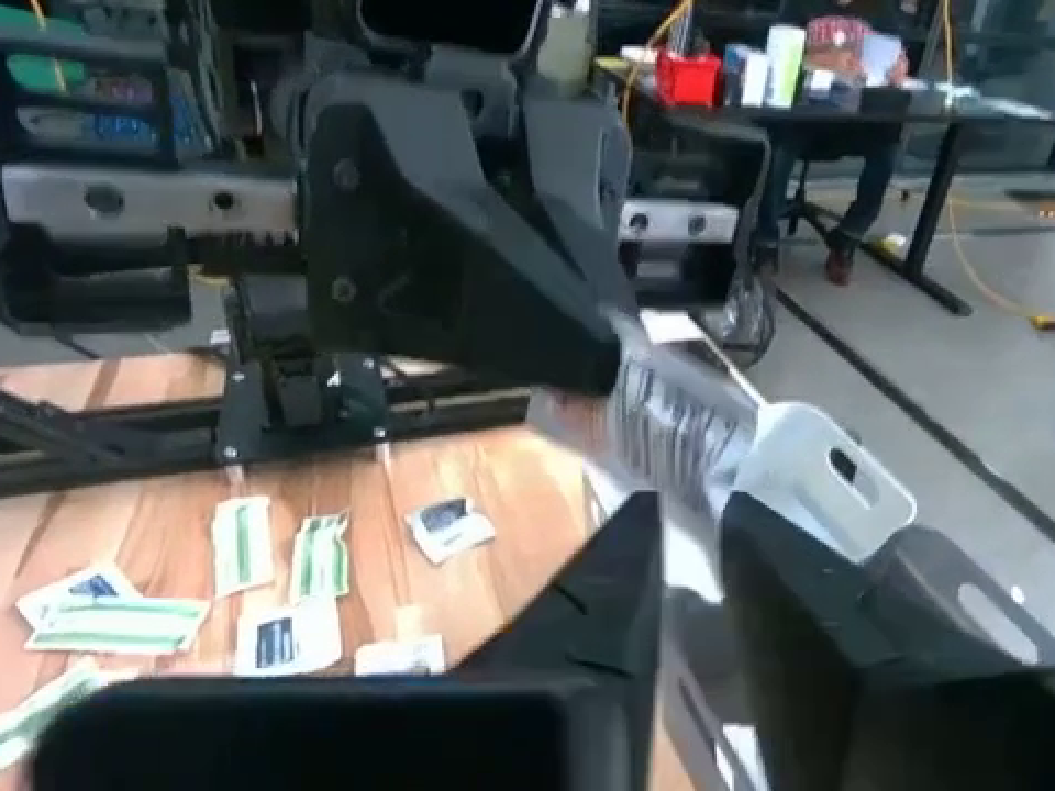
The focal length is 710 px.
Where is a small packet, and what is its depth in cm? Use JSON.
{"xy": [449, 526], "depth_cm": 50.9}
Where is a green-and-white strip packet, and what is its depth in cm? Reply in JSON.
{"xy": [321, 552], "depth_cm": 47.5}
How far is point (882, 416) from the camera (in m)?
2.28
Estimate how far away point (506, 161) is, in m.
0.17
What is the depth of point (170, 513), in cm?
49.4
